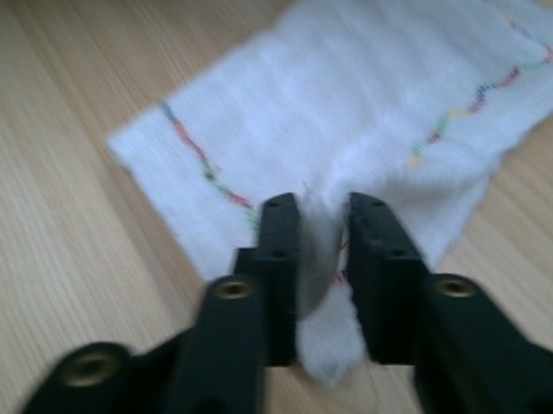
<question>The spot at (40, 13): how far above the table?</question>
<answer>It's 0 millimeters up.</answer>
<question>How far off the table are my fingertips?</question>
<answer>The drop is 54 millimeters.</answer>
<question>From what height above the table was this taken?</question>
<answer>The camera is at 155 millimeters.</answer>
